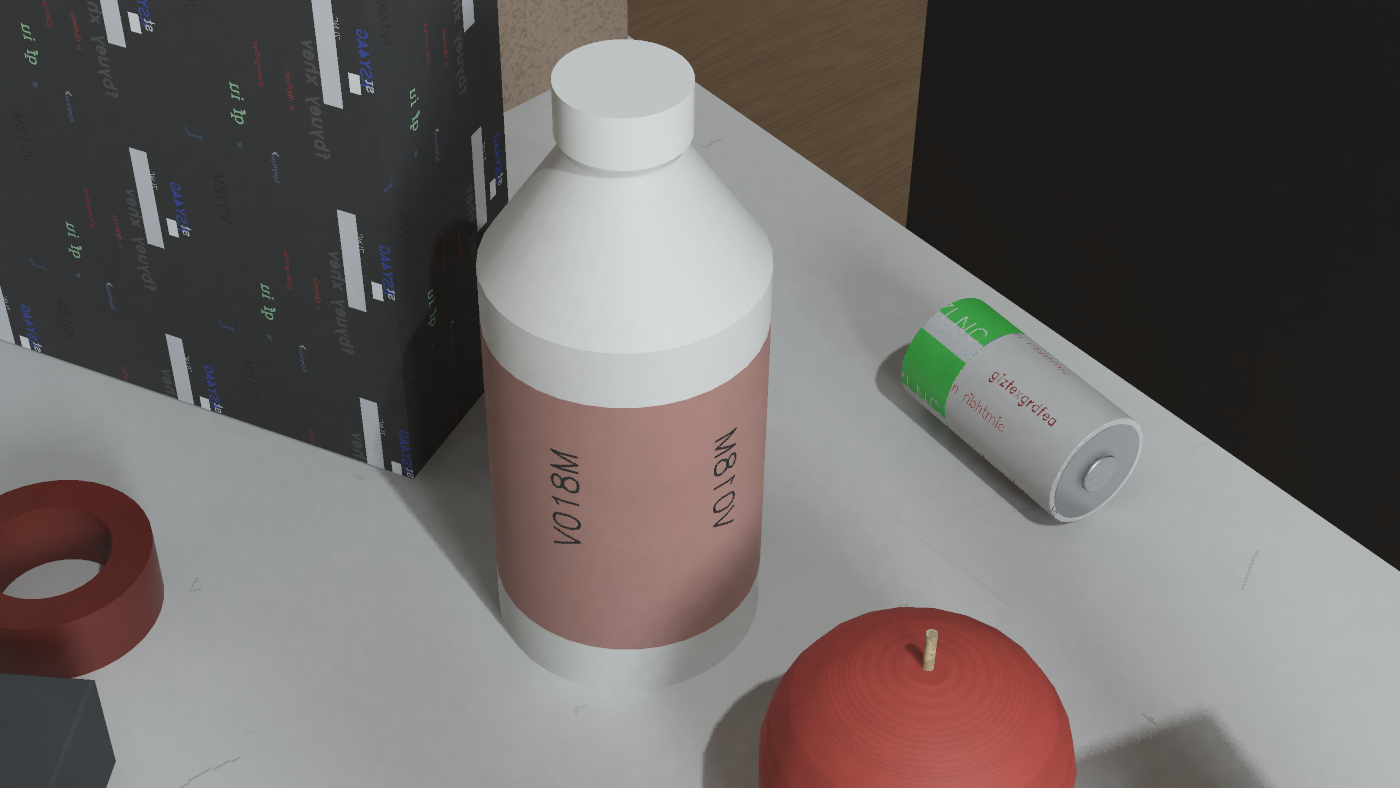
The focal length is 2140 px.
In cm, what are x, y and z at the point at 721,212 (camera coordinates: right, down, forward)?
(0.5, -3.9, 46.1)

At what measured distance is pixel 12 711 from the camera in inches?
18.73

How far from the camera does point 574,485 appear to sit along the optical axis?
0.479 m

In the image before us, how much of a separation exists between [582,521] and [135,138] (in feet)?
0.519

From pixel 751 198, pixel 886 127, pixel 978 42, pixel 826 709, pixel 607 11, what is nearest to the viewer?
pixel 826 709

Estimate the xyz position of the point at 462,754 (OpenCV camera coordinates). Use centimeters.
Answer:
(-5.6, 8.5, 50.7)

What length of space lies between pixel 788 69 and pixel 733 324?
6.422 feet

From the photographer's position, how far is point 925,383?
1.909 feet

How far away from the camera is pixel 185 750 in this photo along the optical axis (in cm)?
50.7

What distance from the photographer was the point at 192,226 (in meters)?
0.551

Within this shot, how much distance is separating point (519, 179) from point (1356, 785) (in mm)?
320

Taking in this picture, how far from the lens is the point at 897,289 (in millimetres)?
643

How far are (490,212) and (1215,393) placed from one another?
1.469ft

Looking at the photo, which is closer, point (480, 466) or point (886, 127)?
point (480, 466)

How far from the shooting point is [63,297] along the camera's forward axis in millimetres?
593

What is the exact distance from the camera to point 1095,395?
56.0 cm

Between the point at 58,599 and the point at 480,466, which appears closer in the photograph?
the point at 58,599
